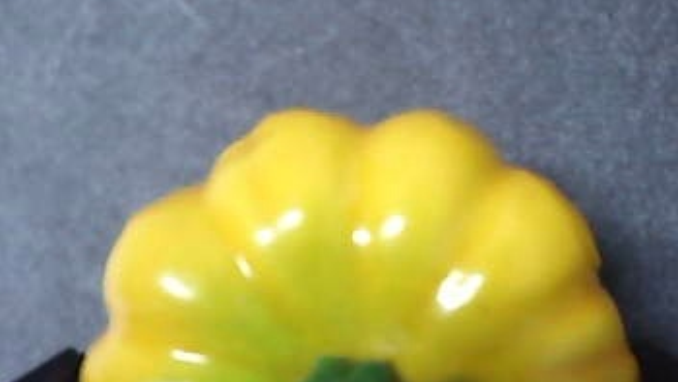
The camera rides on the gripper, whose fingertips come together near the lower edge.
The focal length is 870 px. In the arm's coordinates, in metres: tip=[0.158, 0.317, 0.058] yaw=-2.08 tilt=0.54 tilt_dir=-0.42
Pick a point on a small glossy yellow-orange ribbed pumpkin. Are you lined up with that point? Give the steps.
Small glossy yellow-orange ribbed pumpkin: at (359, 363)
Spot straight below the gripper: (361, 376)
Gap right in the image ≈ 0.001 m
Gap up in the image ≈ 0.003 m
Image right, in the arm's axes = (cos(yaw), sin(yaw)) = (cos(-2.08), sin(-2.08)) = (-0.487, -0.873)
Image up, in the arm's axes = (-sin(yaw), cos(yaw)) = (0.873, -0.487)
Move = gap right × image right + gap up × image up = 0.001 × (-0.487, -0.873) + 0.003 × (0.873, -0.487) = (0.002, -0.002) m
New position = tip + move = (0.158, 0.317) + (0.002, -0.002) = (0.160, 0.315) m
Length of the move = √(0.002² + (-0.002)²) = 0.003 m
Lined up (within 0.02 m)? 0.003 < 0.02, so yes
